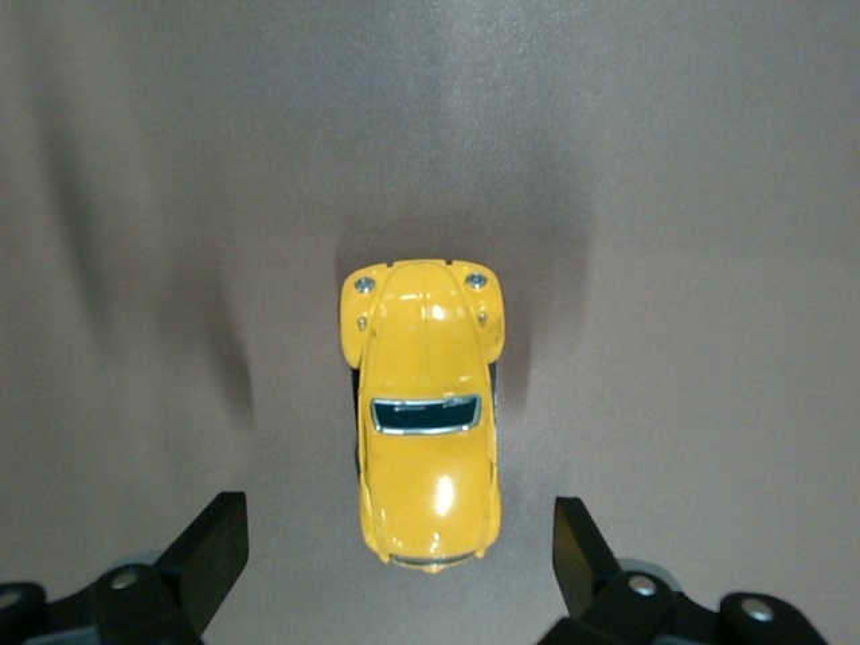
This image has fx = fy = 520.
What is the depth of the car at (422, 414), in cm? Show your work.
Real span ≈ 9.0 cm
Opposite edges: (422, 260), (422, 570)
Span in the image = 570 - 260 = 310 px
Depth = focal length × real span / span in the image = 520 × 9.0 / 310 = 15.1 cm
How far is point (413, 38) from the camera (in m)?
0.146
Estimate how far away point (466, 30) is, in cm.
14.6
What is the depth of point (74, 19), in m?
0.141
